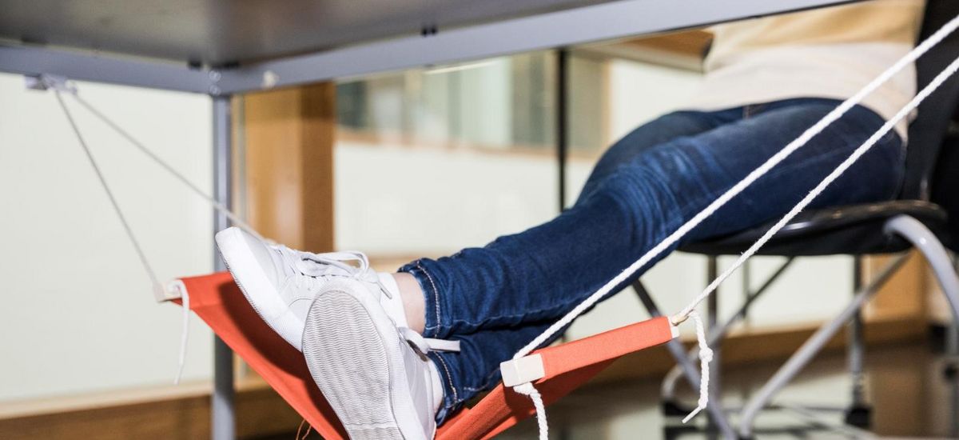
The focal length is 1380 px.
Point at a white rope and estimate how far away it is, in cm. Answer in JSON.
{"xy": [109, 192], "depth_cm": 201.2}
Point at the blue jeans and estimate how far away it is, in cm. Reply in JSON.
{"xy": [638, 221], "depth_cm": 178.5}
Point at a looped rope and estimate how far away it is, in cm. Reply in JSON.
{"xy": [702, 366], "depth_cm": 151.9}
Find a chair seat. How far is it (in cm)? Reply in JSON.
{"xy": [830, 230], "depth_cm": 213.1}
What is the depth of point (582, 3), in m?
1.989
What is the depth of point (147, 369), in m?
2.852
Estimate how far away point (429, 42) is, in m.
2.138
